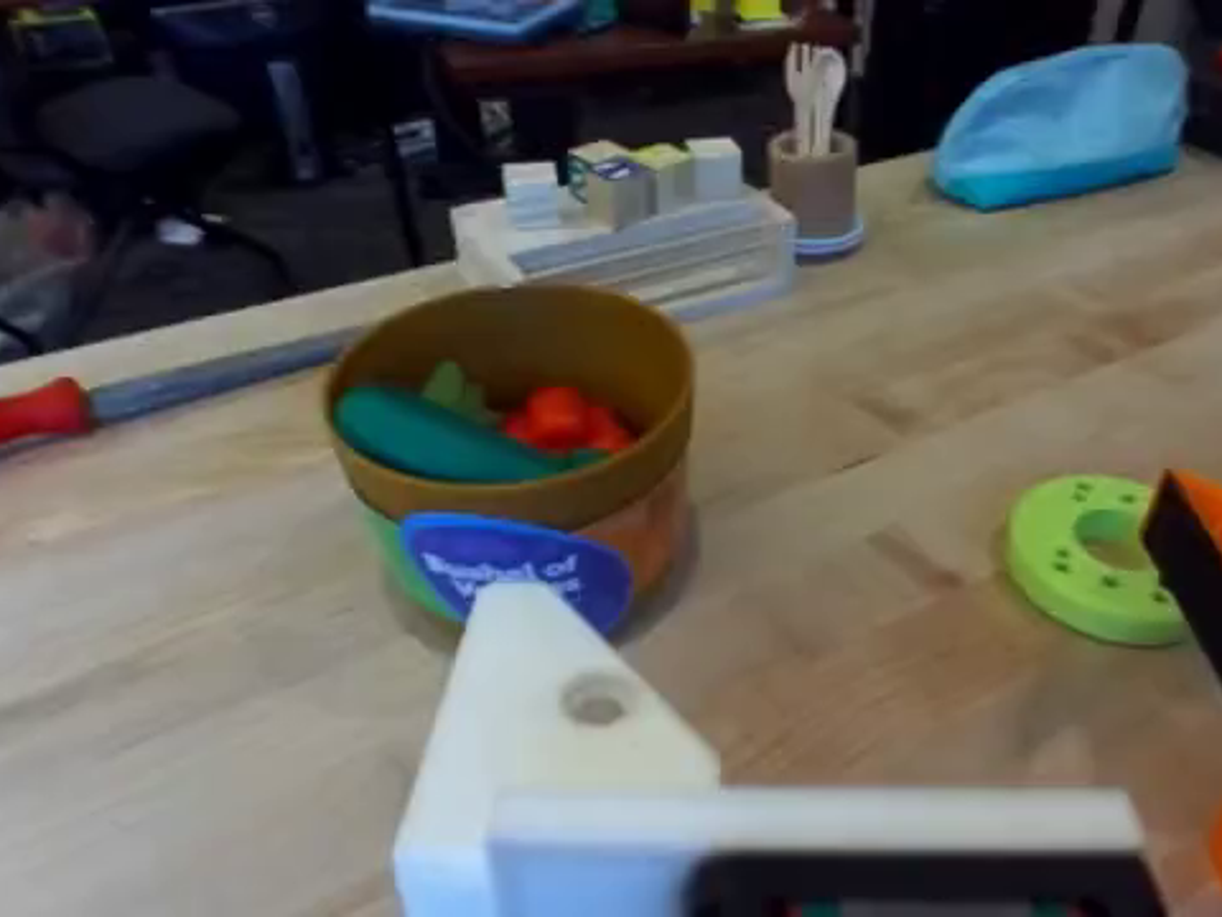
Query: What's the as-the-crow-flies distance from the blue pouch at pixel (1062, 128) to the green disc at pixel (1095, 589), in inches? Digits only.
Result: 18.2
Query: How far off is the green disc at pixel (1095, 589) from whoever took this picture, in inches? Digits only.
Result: 14.5
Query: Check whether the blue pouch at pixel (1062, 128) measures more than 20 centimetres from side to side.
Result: no
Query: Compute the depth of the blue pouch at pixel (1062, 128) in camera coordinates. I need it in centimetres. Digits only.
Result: 69.9
